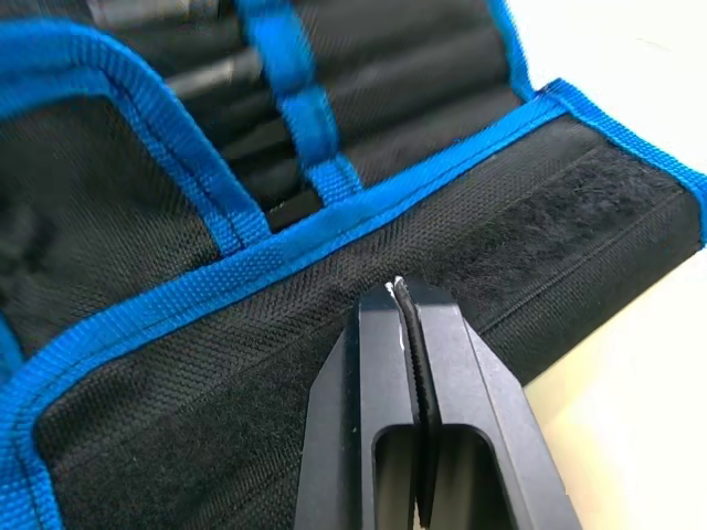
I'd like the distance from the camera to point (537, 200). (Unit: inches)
4.3 inches

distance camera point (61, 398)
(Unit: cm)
8.0 centimeters

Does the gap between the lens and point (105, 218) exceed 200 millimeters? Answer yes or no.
No

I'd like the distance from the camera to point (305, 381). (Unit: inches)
3.3 inches

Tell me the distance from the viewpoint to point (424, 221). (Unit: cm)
10.6 centimeters

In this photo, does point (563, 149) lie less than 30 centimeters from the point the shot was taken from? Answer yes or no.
Yes

